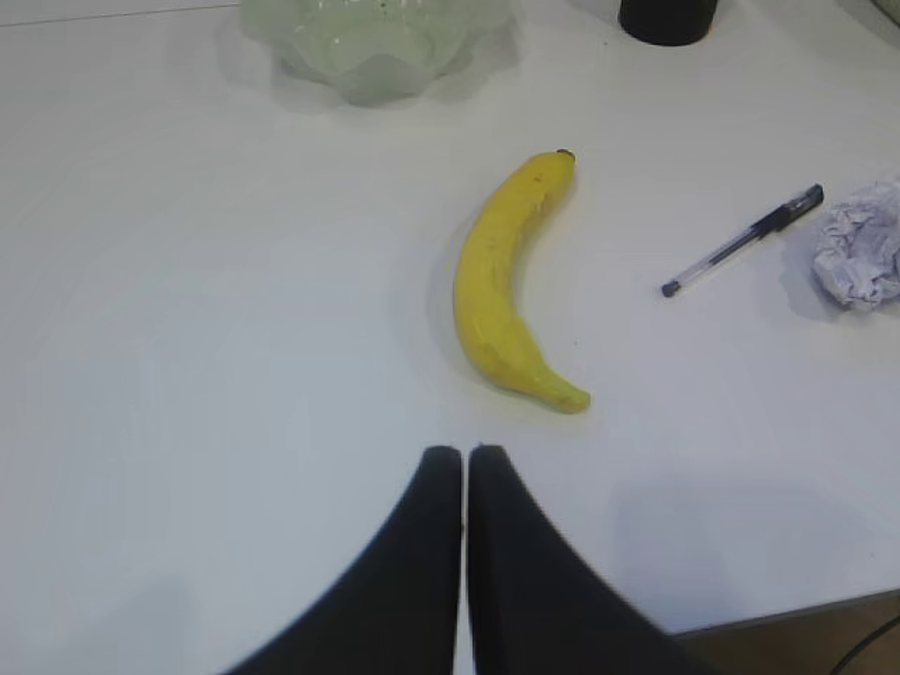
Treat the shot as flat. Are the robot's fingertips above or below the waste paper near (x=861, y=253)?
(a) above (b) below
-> b
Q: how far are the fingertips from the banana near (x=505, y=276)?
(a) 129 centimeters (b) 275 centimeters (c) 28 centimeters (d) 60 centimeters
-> c
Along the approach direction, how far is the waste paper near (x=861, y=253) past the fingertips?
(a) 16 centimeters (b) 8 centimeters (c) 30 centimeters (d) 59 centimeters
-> c
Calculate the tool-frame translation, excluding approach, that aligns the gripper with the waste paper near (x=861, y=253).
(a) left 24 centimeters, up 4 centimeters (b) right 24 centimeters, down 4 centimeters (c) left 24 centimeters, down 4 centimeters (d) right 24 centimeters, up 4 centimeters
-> b
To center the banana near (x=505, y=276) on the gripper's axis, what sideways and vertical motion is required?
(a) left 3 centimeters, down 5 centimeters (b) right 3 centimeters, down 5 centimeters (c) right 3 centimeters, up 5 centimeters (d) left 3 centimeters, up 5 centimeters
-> b
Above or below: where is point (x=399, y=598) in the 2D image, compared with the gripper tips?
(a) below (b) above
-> a
